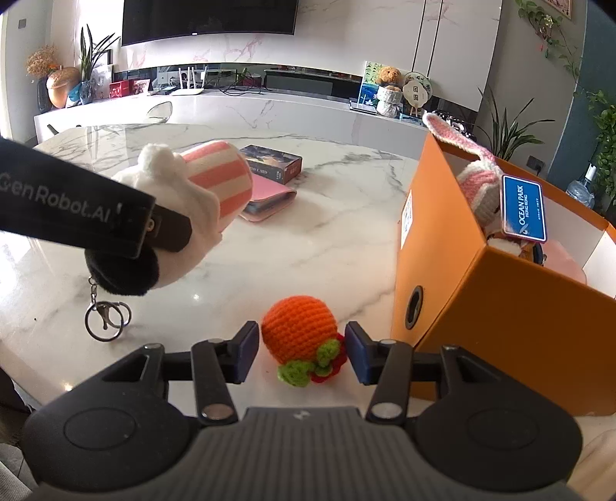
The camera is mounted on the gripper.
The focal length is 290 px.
Operator: In a list sorted by increasing x-coordinate, would an object exactly at the image centre come before or after the pink-eared knitted toy?
Robot: Before
Operator: If things can only be pushed leftward in the camera's view, which of the orange crocheted fruit near column 298, row 332 or the pink-eared knitted toy should be pushed to widen the gap between them?
Robot: The orange crocheted fruit
Operator: If pixels are streamed from the bottom row upward, does the pink-eared knitted toy arrive after the orange crocheted fruit near column 298, row 332?
Robot: Yes
Operator: In a top-bottom mirrored copy of this photo, which side shows the blue card near column 524, row 208, left or right?
Robot: Right
